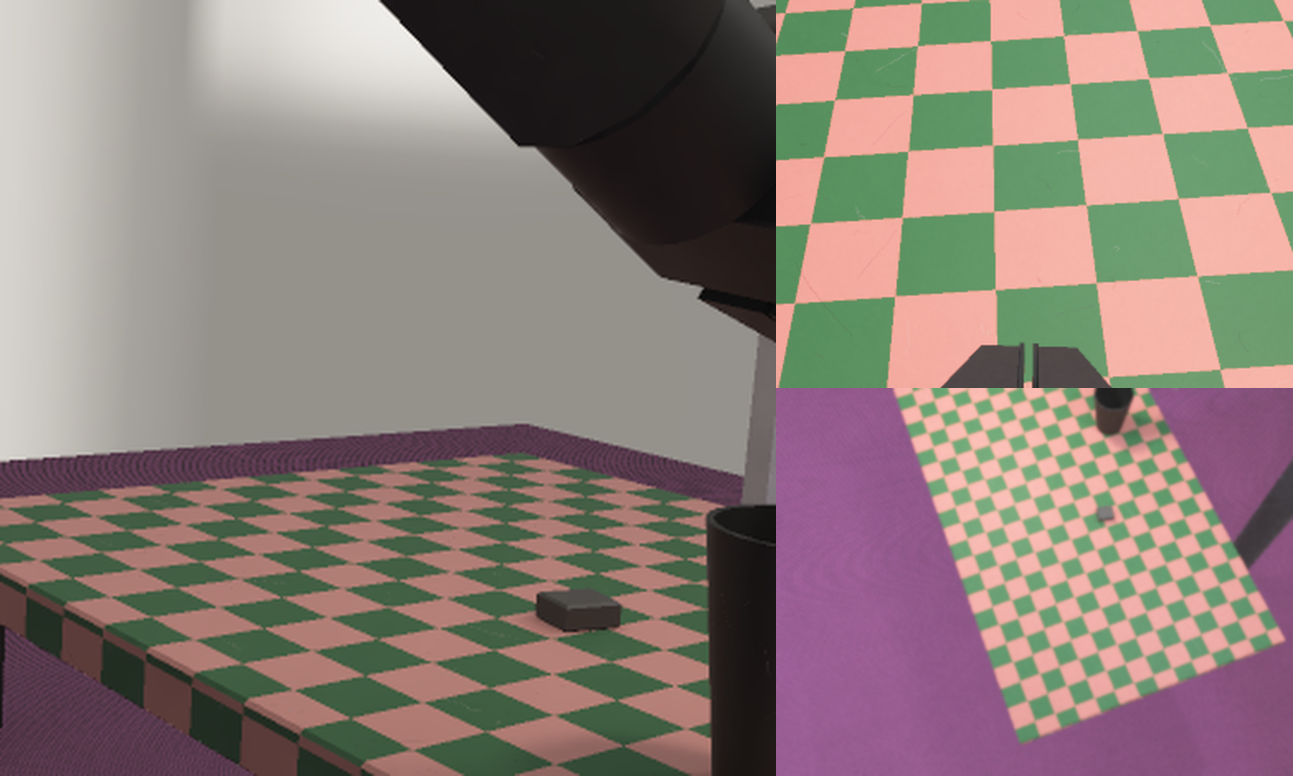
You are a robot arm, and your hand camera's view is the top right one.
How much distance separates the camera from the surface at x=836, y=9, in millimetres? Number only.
427
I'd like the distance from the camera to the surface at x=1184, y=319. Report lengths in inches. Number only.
11.4
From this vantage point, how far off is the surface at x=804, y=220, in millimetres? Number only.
327
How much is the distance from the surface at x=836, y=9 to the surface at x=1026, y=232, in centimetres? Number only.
19.5
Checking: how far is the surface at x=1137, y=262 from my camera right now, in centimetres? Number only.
30.6
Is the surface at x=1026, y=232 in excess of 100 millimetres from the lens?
Yes.
